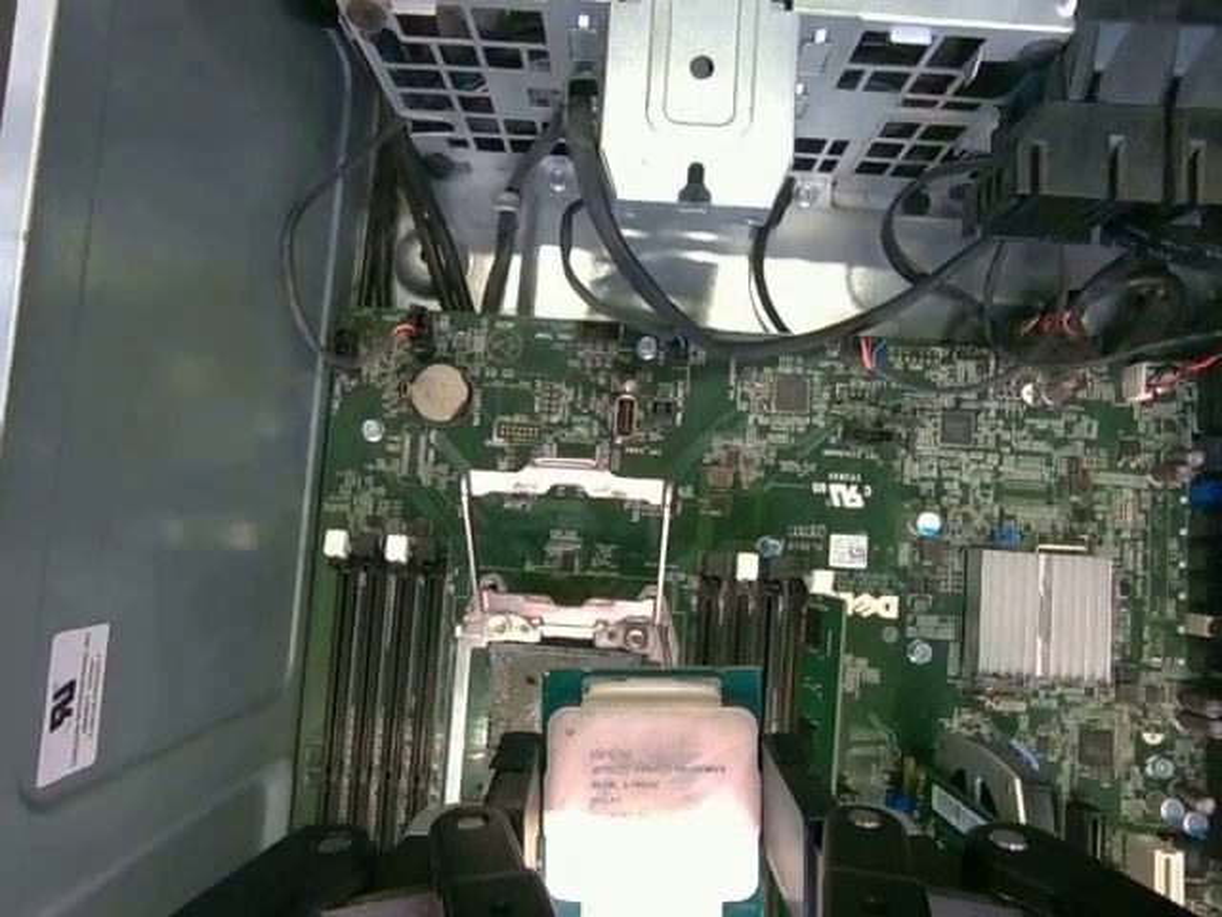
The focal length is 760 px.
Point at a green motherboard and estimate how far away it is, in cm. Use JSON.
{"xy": [837, 507], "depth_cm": 26.2}
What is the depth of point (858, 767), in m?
0.26
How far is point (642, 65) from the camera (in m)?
0.19
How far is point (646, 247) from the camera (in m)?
0.28
